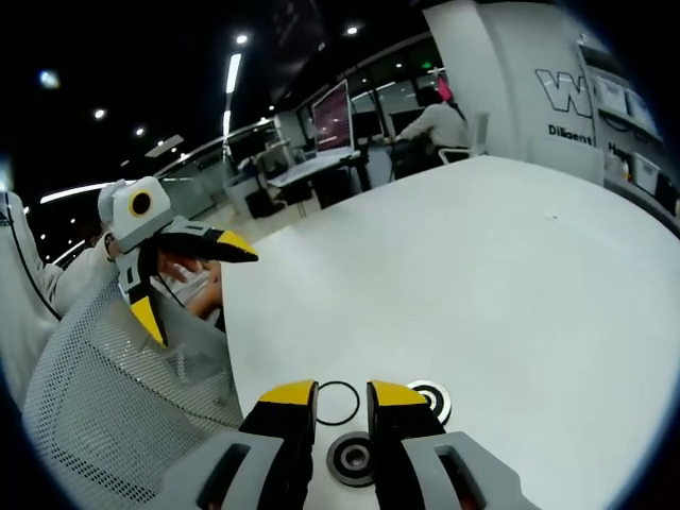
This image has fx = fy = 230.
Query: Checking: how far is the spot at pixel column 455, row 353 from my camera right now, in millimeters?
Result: approximately 176 mm
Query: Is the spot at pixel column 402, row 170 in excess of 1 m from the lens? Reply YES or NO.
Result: YES
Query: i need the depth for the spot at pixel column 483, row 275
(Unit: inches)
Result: approximately 9.5 in
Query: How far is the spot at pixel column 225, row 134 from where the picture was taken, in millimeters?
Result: approximately 3858 mm
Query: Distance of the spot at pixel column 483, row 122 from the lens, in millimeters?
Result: approximately 1341 mm
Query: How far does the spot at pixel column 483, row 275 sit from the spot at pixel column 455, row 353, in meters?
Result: approximately 0.120 m
